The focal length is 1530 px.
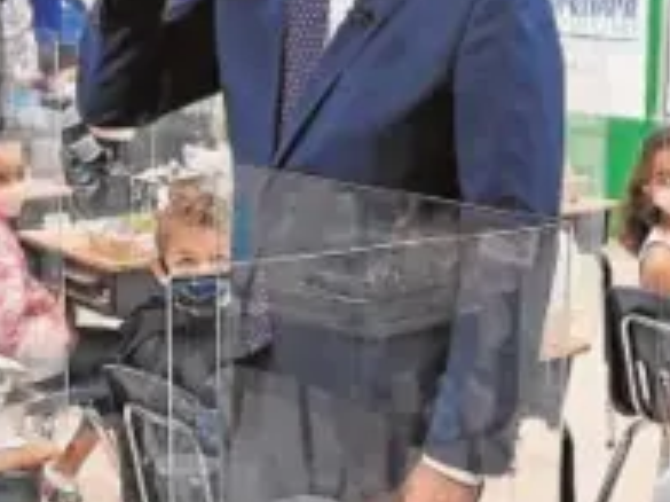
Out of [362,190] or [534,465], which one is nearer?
[362,190]

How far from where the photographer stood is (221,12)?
6.35ft

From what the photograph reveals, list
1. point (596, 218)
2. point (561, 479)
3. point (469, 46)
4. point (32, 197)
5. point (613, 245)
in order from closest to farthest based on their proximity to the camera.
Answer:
point (469, 46)
point (561, 479)
point (596, 218)
point (613, 245)
point (32, 197)

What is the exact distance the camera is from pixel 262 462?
2.02 metres

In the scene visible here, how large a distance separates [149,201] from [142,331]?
1641 millimetres

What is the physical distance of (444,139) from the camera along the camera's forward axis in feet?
5.83

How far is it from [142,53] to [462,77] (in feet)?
1.54

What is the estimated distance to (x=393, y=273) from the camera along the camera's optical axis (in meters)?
1.84

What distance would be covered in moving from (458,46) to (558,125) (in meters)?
0.15

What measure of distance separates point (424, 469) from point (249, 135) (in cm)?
47

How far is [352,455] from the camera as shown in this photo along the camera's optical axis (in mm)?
1950

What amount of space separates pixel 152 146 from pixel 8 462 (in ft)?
10.2

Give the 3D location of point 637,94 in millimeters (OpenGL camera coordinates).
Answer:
(1622, 842, -8270)

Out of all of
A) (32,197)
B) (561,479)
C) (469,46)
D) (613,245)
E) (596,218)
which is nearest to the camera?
(469,46)

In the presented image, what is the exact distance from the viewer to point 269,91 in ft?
6.15

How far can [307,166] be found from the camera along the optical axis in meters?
1.84

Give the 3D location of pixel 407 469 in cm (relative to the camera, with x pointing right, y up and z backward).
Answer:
(9, -27, -188)

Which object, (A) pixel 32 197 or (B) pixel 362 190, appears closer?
(B) pixel 362 190

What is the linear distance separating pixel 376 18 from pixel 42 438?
1520 mm

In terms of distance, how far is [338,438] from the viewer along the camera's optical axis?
76.9 inches

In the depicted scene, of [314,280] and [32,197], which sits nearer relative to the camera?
[314,280]

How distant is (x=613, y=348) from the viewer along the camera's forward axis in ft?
12.2

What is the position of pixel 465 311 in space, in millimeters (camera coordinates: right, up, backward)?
(161, -74, -1908)
